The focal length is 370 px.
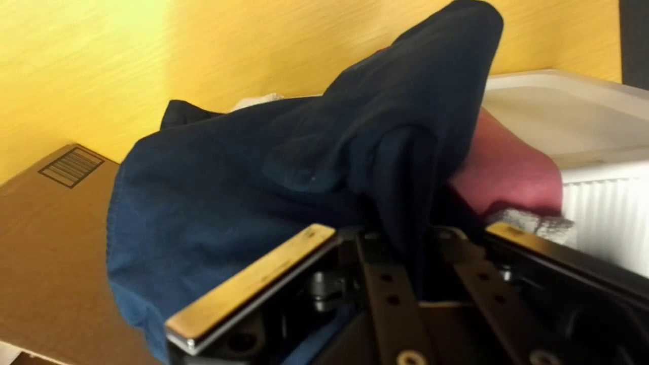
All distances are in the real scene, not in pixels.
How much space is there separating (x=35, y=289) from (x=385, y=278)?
0.343m

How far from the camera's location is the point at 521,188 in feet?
0.670

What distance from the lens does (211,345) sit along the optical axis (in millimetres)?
83

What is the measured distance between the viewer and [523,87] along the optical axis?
0.414 m

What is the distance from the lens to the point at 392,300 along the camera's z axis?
3.60 inches

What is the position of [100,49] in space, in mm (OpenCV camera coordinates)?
(-260, -155, 433)

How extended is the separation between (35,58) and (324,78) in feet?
1.121

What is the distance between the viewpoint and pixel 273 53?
43.5 cm

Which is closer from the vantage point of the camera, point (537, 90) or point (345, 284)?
point (345, 284)

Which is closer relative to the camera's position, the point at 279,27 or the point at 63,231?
the point at 63,231

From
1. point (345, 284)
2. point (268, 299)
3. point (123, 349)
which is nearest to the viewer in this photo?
point (268, 299)

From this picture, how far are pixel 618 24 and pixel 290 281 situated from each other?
518mm

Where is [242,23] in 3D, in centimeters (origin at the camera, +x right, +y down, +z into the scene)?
(-9.2, -18.1, 42.1)

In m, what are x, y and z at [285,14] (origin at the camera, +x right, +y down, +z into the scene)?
(-0.043, -0.190, 0.419)

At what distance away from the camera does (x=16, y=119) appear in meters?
0.474

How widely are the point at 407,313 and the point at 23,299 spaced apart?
34.7 cm

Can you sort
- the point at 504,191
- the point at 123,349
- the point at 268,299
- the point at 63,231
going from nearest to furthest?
the point at 268,299 < the point at 504,191 < the point at 123,349 < the point at 63,231

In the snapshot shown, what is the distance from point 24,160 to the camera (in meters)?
0.500

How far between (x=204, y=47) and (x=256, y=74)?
66 mm

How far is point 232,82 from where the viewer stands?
0.451 meters

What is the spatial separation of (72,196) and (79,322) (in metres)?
0.163

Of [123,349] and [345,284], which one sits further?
[123,349]

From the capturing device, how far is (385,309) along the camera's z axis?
8.6 cm
